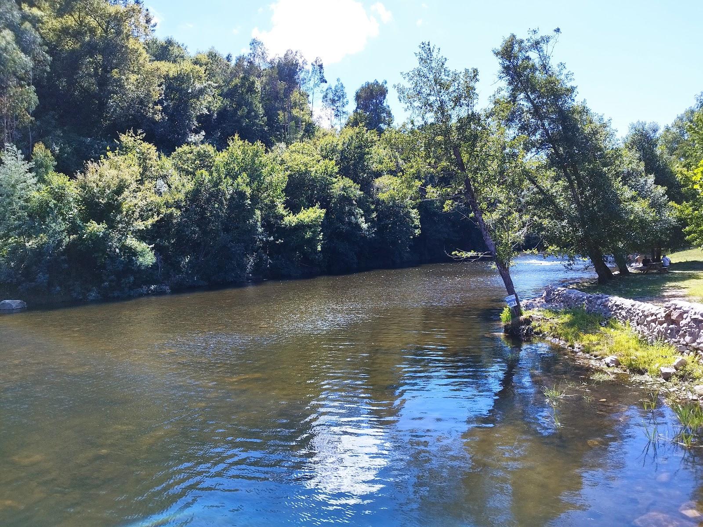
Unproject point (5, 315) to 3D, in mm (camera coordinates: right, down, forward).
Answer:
(-20731, 3093, 27203)

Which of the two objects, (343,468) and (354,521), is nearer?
(354,521)

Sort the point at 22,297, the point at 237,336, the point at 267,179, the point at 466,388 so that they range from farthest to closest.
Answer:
1. the point at 267,179
2. the point at 22,297
3. the point at 237,336
4. the point at 466,388

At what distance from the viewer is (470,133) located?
717 inches

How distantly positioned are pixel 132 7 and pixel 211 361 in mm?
61074

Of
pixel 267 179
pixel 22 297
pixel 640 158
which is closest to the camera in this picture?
pixel 22 297

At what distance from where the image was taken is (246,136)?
7675 centimetres

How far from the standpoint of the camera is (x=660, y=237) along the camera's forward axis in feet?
85.6

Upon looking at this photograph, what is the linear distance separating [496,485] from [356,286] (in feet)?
103

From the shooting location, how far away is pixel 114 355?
656 inches

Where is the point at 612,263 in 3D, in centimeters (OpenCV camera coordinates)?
(2267, 2, 3941)

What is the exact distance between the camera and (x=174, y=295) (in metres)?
34.8

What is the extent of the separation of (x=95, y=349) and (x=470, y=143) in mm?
16859

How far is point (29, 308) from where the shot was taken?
1158 inches

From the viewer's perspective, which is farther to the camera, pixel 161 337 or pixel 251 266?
pixel 251 266

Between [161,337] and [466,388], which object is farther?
[161,337]

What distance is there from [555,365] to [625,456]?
5.97 meters

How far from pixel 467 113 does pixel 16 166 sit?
3056 centimetres

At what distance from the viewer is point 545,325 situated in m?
17.6

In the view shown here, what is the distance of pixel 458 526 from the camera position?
243 inches

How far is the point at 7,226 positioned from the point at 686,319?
36.9 m

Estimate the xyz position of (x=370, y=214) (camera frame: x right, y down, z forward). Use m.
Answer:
(2.45, -6.42, 59.53)

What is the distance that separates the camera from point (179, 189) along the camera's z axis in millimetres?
41375
